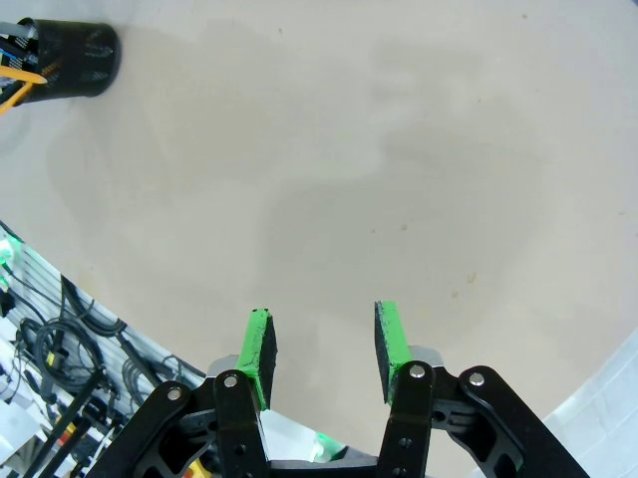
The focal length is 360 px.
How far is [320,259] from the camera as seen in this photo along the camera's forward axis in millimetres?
329

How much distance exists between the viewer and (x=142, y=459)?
0.075 metres

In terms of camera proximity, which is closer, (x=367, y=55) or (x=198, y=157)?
(x=367, y=55)

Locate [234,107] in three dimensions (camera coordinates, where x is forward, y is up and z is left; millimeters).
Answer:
(287, 120, 73)

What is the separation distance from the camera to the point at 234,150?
0.303 meters

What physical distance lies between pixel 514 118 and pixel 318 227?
192 millimetres

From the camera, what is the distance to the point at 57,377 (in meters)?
0.669

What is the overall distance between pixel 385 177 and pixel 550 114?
15.2 centimetres

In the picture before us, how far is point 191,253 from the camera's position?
0.354 metres

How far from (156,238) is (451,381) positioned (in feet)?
1.109

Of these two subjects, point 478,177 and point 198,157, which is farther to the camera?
point 198,157

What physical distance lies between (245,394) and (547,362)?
36.5cm

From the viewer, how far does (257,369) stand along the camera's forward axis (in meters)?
0.111

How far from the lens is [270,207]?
0.318 metres

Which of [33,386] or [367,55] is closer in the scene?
[367,55]

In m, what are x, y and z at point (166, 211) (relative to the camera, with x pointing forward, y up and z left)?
(0.341, 0.036, 0.155)

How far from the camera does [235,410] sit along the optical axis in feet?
0.299
